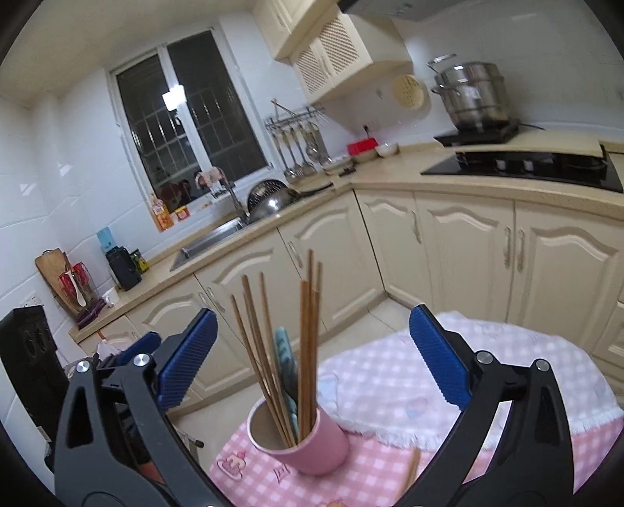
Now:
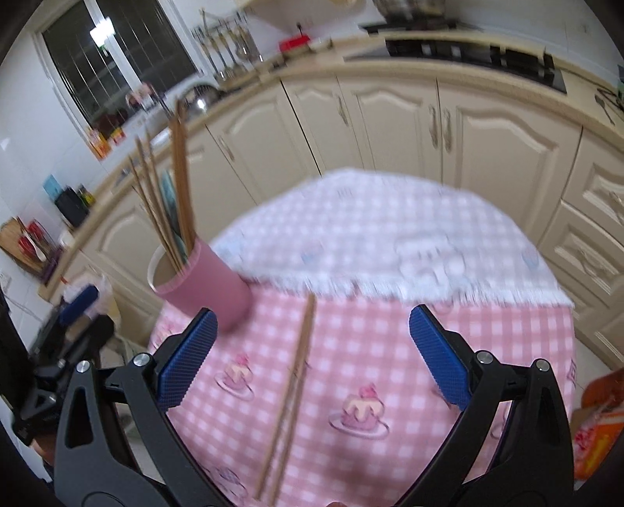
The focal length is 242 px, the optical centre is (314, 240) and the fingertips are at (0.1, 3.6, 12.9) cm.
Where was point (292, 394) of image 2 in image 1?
out of view
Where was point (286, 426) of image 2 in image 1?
out of view
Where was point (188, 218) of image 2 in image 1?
[311, 391]
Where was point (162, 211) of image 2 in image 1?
[271, 365]
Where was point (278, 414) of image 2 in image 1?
out of view
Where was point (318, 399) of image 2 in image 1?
out of view
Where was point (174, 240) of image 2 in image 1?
[282, 399]
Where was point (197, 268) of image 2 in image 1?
[314, 439]
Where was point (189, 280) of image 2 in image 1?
[304, 450]
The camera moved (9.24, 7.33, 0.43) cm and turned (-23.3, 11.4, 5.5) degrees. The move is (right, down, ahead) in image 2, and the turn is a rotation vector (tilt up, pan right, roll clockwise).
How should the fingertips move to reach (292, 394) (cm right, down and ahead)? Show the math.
Match in image 1: out of view, so can't triangulate
Depth ≈ 20.4 cm
Right of the camera ≈ -2.2 cm
Down from the camera ≈ 15.3 cm
From the fingertips = (right, down, depth) − fingertips = (-2.2, 15.3, 20.4) − (0.1, 3.6, 12.9) = (-2.3, 11.7, 7.5) cm
Between the fingers? no
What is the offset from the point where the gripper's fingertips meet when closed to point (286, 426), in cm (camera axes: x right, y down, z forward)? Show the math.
Match in image 1: out of view, so can't triangulate
Depth ≈ 18.3 cm
Right of the camera ≈ -2.8 cm
Down from the camera ≈ 18.2 cm
From the fingertips = (right, down, depth) − fingertips = (-2.8, 18.2, 18.3) − (0.1, 3.6, 12.9) = (-2.9, 14.6, 5.4) cm
Between the fingers? no
